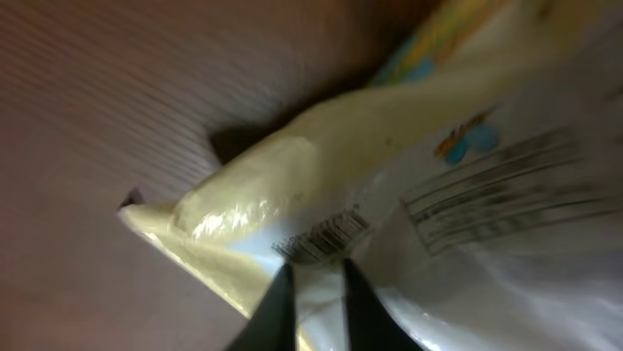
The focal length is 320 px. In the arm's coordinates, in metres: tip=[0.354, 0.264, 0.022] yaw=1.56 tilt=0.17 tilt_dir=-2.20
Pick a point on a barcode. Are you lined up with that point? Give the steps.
Barcode: at (308, 249)
Going straight down, the gripper lands at: (314, 262)
Gap right in the picture ≈ -0.003 m
Gap up in the picture ≈ 0.005 m
Picture right, in the arm's axes = (cos(yaw), sin(yaw)) = (cos(1.56), sin(1.56)) = (0.011, 1.000)
Picture up, in the arm's axes = (-sin(yaw), cos(yaw)) = (-1.000, 0.011)
Move = gap right * picture right + gap up * picture up = -0.003 * (0.011, 1.000) + 0.005 * (-1.000, 0.011) = (-0.005, -0.003) m
New position = tip + move = (0.354, 0.264) + (-0.005, -0.003) = (0.349, 0.261) m
Distance to move = sqrt((-0.005)^2 + (-0.003)^2) = 0.006 m
Lined up (within 0.02 m)? 0.006 < 0.02, so yes
